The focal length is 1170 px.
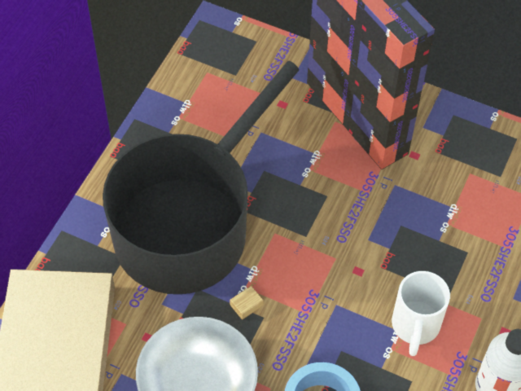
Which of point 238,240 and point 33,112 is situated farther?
point 33,112

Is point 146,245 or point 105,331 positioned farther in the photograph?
point 146,245

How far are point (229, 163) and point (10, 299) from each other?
0.358 metres

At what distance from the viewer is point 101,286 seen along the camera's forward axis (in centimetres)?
160.9

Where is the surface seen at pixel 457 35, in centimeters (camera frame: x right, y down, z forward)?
(46.0, -37.3, 271.9)

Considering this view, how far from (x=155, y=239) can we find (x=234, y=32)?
408mm

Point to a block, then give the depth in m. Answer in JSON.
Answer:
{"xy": [247, 302], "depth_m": 1.627}

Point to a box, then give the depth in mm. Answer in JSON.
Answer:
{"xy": [370, 70], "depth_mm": 1636}

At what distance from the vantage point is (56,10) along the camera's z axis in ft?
6.616

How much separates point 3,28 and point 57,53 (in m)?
0.225

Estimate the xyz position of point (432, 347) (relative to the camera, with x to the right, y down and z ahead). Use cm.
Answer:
(23.8, 21.0, 161.4)

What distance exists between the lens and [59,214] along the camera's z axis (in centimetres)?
238.1

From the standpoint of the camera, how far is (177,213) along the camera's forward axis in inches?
67.73

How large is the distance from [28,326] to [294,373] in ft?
1.194

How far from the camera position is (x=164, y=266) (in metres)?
1.581

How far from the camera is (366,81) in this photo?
1663 mm

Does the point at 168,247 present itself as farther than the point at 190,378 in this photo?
Yes

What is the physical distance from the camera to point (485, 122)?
1817 mm

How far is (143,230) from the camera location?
1704 millimetres
